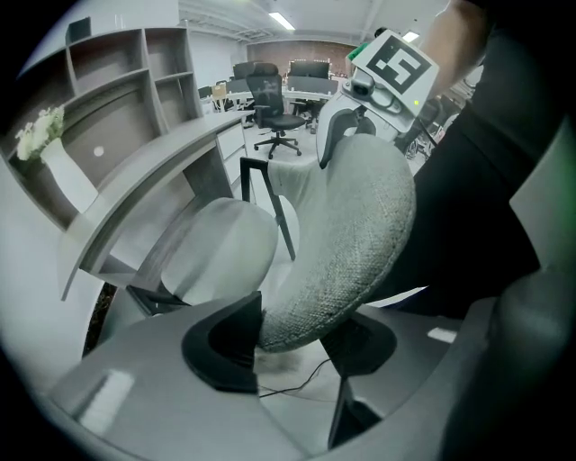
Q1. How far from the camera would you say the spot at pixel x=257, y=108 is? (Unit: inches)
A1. 47.1 in

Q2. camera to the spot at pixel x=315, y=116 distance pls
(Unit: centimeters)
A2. 221.4 cm

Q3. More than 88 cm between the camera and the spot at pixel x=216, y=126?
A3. no

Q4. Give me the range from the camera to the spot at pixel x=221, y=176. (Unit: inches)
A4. 25.1 in

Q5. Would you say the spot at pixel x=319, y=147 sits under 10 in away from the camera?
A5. yes

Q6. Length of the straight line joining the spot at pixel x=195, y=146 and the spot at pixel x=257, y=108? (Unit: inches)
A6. 51.0 in

